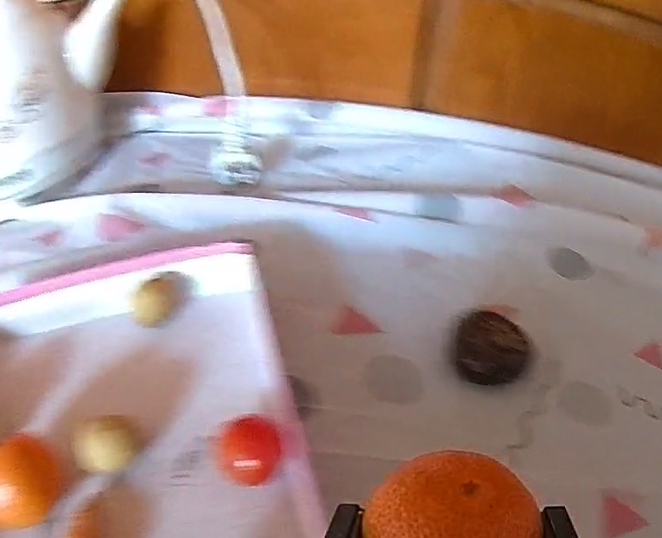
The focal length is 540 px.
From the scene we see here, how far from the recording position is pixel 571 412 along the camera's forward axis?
24.7cm

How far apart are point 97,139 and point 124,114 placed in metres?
0.05

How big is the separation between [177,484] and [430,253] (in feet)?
0.69

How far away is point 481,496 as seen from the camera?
0.09m

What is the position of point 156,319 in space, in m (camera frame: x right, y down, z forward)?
(-0.093, 0.023, 0.275)

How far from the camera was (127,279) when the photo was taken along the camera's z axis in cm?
28.2

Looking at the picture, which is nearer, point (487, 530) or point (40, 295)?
point (487, 530)

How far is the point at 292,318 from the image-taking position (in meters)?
0.29

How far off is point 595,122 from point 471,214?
0.632 feet

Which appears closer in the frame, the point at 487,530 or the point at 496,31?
the point at 487,530

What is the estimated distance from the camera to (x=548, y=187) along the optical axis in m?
0.41

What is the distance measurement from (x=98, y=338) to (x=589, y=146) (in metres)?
0.43

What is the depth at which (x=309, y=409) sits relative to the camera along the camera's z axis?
0.24 m

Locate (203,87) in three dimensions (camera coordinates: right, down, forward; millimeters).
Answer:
(-128, -177, 492)

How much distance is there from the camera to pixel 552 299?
314mm

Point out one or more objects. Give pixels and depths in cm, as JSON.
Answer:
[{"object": "dark fruit", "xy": [491, 348], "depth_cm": 25.2}, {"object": "pink tray", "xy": [217, 360], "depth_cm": 26.1}]

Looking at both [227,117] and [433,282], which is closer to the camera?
[433,282]

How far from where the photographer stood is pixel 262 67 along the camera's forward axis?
471 millimetres
